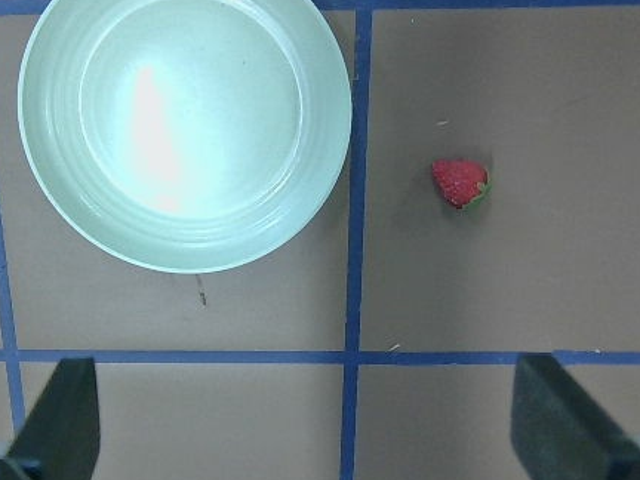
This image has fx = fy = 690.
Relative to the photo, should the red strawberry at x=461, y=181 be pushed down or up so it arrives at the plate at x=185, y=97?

up

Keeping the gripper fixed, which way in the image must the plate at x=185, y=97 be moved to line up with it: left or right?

right

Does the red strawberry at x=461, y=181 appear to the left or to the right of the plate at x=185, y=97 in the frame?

right

